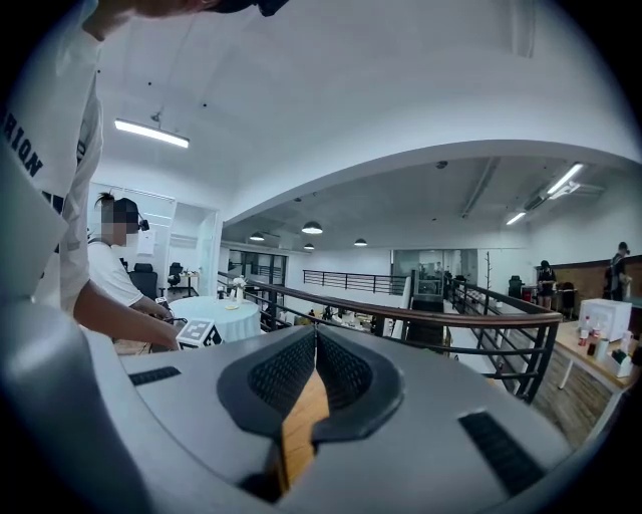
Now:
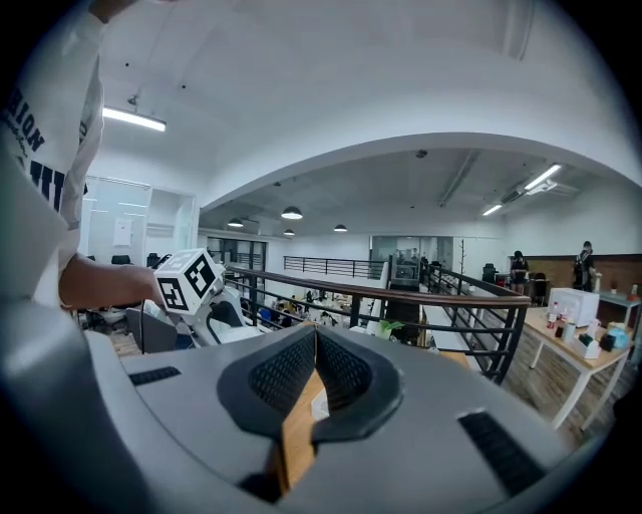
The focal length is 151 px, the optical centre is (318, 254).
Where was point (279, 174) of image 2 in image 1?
[299, 190]
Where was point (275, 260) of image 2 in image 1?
[295, 274]
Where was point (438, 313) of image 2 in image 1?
[464, 332]
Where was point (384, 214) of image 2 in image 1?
[405, 227]
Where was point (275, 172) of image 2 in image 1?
[295, 188]
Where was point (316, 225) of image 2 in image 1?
[336, 239]
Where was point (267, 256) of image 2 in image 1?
[287, 269]
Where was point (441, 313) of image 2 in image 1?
[467, 332]
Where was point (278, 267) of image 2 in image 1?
[297, 281]
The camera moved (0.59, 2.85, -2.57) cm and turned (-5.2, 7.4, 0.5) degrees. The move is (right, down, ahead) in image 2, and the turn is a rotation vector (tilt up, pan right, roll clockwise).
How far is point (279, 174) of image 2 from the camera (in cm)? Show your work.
Same point in image 1: (299, 190)
Lens distortion: too large to triangulate
Estimated depth ~ 165.3 cm
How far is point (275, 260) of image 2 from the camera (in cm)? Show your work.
Same point in image 1: (295, 274)
Lens distortion: small
With the camera's turn undone = (295, 274) rotated by (5.2, -7.4, -0.5) degrees = (275, 261)
Shift in y = 261 - 260 = 1 px, too small to triangulate
Estimated depth ~ 635.9 cm
